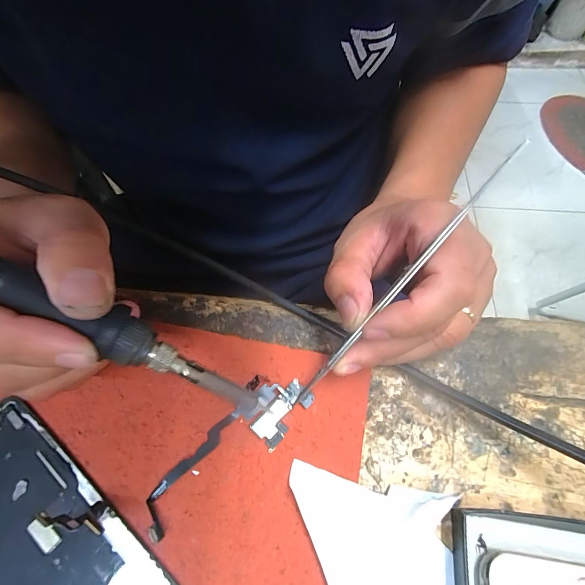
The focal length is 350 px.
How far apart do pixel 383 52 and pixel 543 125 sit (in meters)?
1.520

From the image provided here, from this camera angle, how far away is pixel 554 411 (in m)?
0.187

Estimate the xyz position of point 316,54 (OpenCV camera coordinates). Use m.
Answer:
(0.015, -0.153, 0.225)

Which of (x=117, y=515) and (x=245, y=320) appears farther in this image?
(x=245, y=320)

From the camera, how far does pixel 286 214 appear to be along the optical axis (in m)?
0.337

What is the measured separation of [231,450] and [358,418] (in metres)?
0.068

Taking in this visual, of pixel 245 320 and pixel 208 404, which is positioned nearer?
pixel 208 404

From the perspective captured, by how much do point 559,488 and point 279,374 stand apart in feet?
0.483

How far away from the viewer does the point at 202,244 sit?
0.327 metres

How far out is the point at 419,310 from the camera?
147 mm

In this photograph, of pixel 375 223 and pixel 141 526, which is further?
pixel 375 223

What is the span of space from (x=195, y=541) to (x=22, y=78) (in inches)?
12.52

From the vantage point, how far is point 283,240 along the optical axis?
347mm

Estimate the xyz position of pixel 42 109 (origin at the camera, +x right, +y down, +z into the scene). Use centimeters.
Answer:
(-18.9, -13.8, 26.3)

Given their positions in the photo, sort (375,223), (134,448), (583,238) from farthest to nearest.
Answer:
1. (583,238)
2. (375,223)
3. (134,448)

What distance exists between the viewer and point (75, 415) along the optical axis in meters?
0.185

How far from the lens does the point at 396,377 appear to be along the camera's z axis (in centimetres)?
19.7

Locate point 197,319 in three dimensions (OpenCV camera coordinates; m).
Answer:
(-0.059, 0.017, 0.216)

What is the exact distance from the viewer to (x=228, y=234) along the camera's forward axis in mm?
332

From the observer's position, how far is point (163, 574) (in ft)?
0.496

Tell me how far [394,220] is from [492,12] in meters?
0.190

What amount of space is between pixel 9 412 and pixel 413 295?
8.34 inches

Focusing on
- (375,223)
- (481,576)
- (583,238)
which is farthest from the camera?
(583,238)
